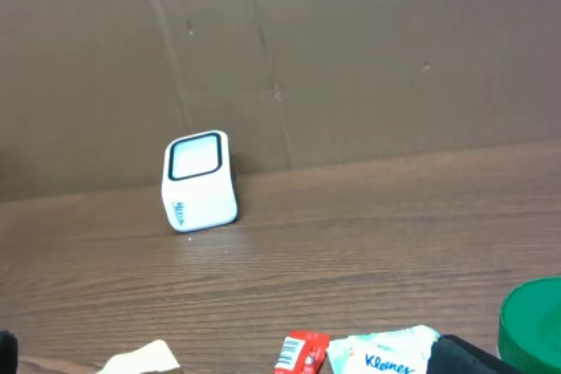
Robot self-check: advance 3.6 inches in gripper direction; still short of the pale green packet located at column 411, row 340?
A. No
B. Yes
B
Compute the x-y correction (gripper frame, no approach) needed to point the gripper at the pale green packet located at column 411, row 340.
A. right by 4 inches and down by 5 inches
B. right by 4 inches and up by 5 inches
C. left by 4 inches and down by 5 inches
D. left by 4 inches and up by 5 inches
A
